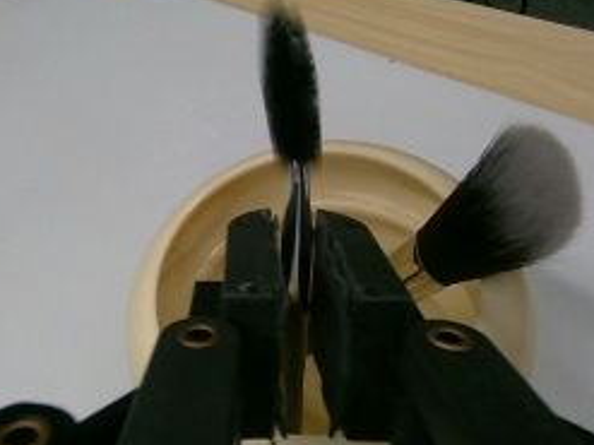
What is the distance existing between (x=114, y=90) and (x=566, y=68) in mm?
286

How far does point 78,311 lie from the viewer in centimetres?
24.8

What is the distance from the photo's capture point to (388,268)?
0.084m

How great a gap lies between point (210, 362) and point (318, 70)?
0.286 metres

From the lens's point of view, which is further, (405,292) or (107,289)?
(107,289)

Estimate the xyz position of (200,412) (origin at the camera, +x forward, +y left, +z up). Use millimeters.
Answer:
(56, 10, -21)

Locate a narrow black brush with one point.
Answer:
(289, 95)

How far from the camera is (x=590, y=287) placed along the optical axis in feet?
0.722

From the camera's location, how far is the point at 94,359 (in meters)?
0.231

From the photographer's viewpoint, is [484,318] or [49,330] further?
[49,330]

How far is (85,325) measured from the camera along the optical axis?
242 mm

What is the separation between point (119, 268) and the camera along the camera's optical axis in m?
0.259

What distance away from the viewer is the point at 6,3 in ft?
1.520

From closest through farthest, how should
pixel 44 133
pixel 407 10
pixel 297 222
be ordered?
pixel 297 222 → pixel 44 133 → pixel 407 10

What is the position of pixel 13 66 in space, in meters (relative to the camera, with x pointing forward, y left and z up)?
(0.396, 0.229, 0.126)

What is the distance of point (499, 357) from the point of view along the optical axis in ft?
0.225

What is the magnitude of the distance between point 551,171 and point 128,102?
0.965ft

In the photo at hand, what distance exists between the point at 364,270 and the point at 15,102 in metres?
0.369
